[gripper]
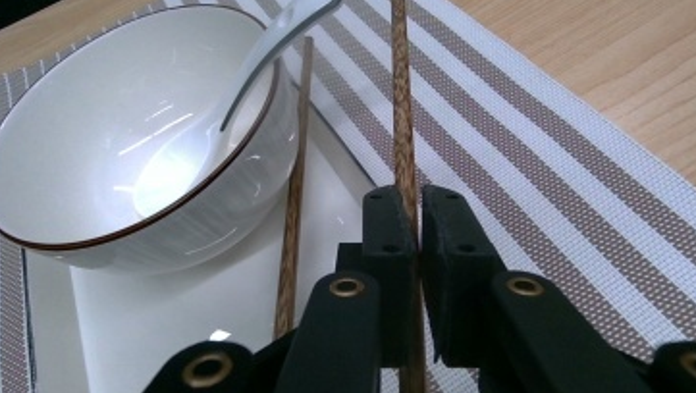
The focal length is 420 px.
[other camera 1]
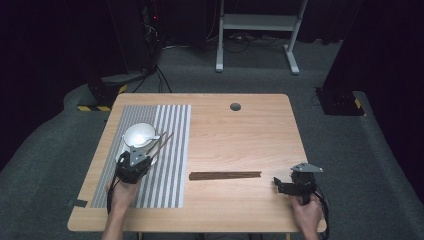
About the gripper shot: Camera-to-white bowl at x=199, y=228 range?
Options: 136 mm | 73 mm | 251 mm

136 mm

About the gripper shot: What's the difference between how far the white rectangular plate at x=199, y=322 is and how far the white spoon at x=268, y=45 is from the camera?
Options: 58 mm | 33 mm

33 mm

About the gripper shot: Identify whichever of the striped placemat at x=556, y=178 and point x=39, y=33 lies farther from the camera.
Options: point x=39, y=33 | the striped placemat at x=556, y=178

point x=39, y=33

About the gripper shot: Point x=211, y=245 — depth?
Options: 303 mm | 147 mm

147 mm

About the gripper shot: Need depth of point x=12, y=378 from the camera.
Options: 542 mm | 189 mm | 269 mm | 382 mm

189 mm

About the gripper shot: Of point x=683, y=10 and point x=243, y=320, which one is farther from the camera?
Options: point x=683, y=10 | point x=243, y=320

point x=683, y=10

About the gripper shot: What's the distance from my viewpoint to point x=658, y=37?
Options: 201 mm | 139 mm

201 mm

